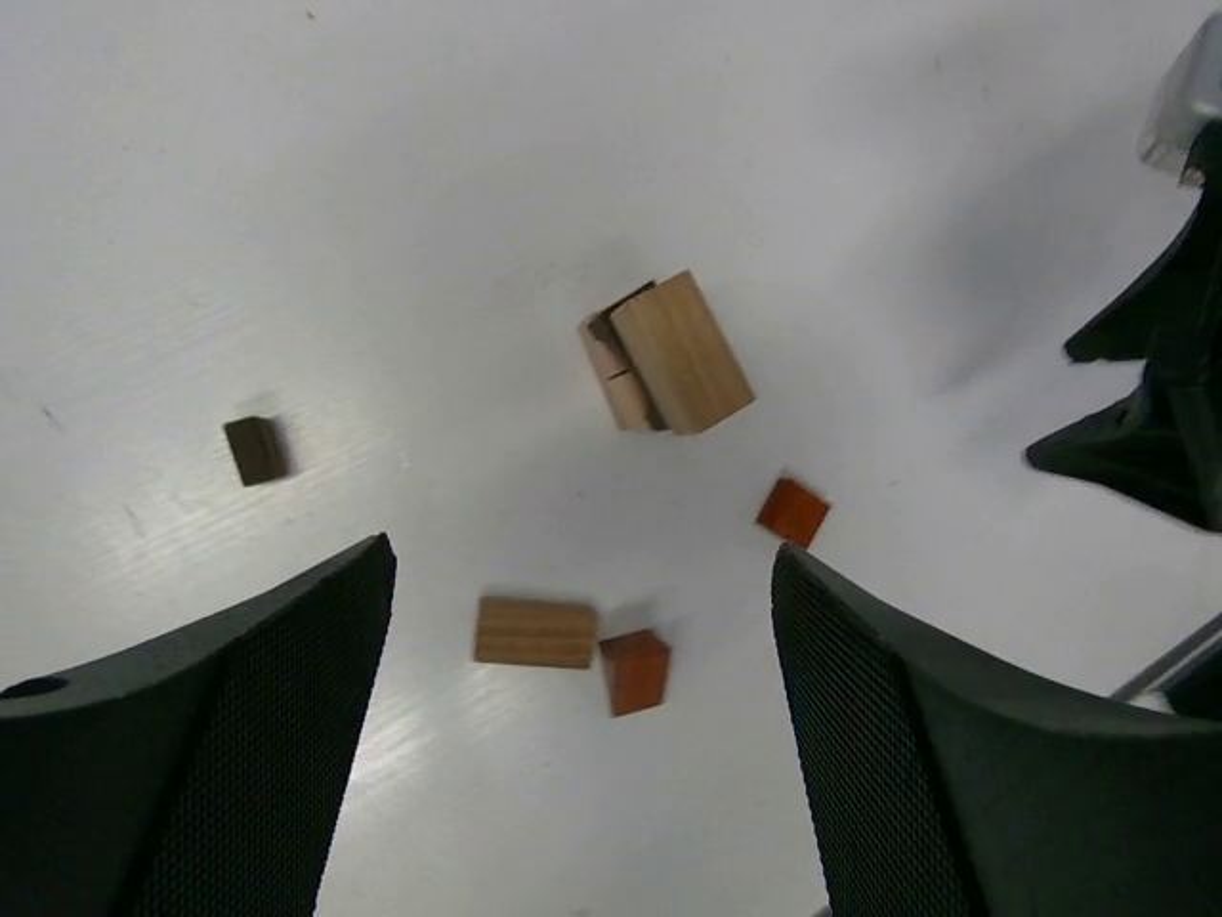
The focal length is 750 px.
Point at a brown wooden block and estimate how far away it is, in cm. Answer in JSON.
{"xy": [791, 514], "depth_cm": 40.5}
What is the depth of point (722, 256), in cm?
41.0
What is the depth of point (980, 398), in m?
0.447
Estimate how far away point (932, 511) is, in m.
0.440
